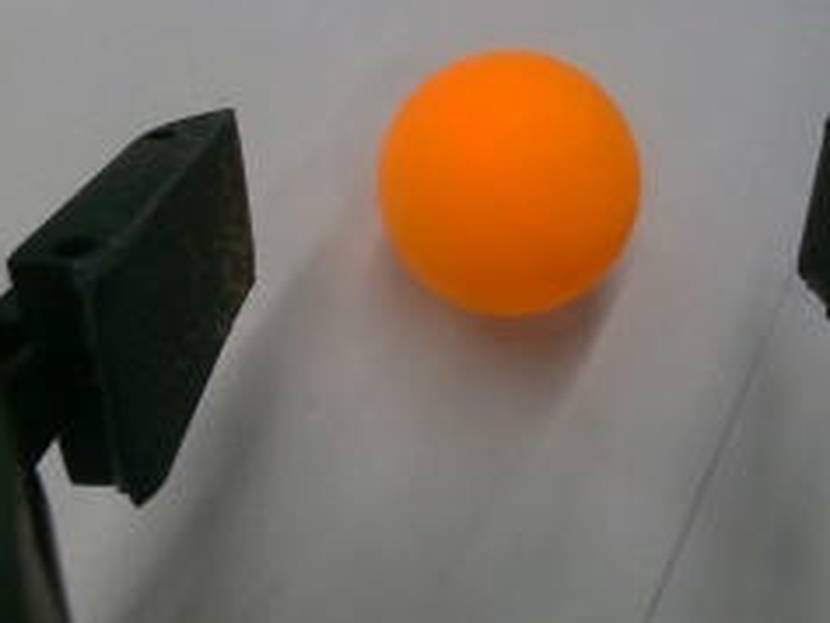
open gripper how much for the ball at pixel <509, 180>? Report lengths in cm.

3.6 centimeters

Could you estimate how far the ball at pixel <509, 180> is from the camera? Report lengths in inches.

3.9 inches

